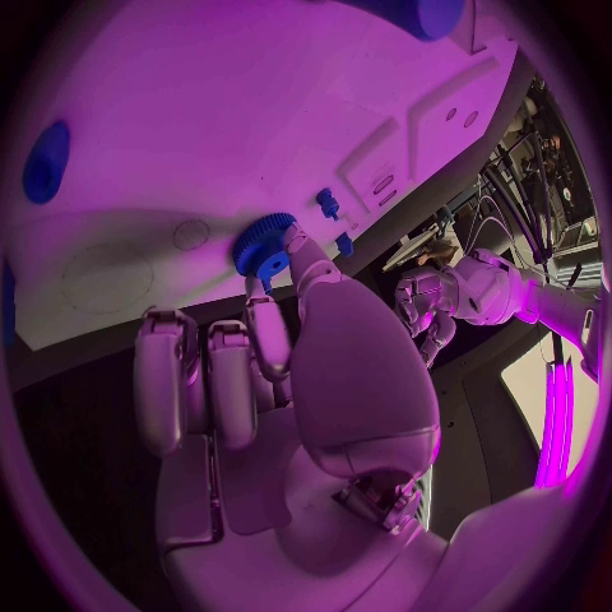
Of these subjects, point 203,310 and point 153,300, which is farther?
point 203,310

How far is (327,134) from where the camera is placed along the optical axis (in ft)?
0.263

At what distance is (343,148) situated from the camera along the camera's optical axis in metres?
0.095

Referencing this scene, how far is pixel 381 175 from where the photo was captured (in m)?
0.129

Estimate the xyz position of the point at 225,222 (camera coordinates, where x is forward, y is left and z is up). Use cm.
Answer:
(10.0, 5.0, 4.4)

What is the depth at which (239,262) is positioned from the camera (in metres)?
0.127

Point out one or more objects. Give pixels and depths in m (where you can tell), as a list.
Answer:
- board (193, 103)
- gear (264, 246): 0.130 m

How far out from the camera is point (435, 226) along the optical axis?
46.10 inches

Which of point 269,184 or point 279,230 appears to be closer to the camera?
point 269,184

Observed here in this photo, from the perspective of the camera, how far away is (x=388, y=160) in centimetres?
11.3

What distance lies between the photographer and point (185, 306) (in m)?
0.153

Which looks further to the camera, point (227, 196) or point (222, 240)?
point (222, 240)

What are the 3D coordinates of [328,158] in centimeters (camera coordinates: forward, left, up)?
(9.8, -1.8, 8.0)

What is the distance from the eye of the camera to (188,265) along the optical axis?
11.0 centimetres

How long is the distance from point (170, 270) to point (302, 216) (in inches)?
4.46

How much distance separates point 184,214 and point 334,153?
0.098 m

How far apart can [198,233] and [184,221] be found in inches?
0.58

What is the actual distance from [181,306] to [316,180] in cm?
15.5
